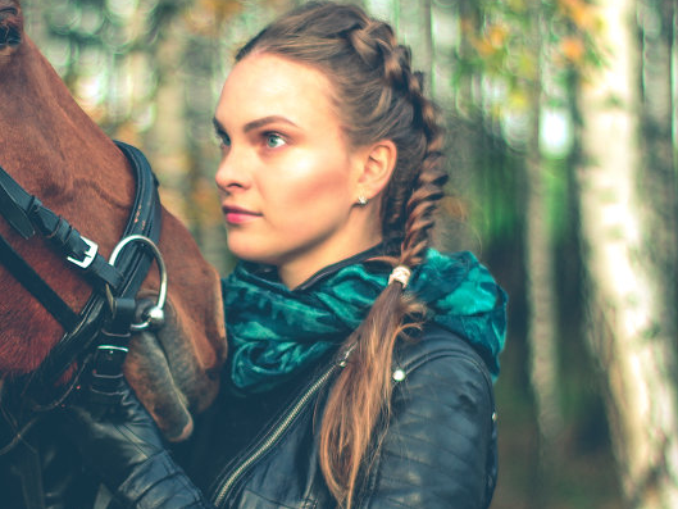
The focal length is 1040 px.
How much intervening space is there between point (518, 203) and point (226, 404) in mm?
22568

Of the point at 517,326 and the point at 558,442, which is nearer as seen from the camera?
the point at 558,442

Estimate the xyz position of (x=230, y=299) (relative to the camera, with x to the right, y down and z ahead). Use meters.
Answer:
(-0.22, 0.09, 2.10)

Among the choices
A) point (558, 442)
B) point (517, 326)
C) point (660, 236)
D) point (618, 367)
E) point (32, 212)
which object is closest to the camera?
point (32, 212)

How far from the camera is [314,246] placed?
2.04 metres

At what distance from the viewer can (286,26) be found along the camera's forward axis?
6.71 feet

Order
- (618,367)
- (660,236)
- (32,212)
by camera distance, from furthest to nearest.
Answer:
(660,236) > (618,367) > (32,212)

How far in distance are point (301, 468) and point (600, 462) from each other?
13.2 meters

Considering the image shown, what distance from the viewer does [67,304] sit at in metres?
1.77

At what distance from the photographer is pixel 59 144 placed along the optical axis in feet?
5.92

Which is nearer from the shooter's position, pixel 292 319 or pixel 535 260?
pixel 292 319

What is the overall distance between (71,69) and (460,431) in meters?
5.91

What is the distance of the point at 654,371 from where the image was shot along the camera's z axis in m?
4.76

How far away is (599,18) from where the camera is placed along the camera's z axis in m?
4.63

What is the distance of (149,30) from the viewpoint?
294 inches

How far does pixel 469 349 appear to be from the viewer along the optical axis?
6.12 ft

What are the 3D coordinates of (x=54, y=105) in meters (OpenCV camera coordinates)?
(-0.50, -0.26, 1.81)

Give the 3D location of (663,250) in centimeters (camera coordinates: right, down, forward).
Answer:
(346, -2, 1191)

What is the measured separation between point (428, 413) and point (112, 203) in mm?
671

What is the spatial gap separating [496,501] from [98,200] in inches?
465

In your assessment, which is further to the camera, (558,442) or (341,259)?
(558,442)

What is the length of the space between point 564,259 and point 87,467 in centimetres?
2513

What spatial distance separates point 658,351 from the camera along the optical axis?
188 inches
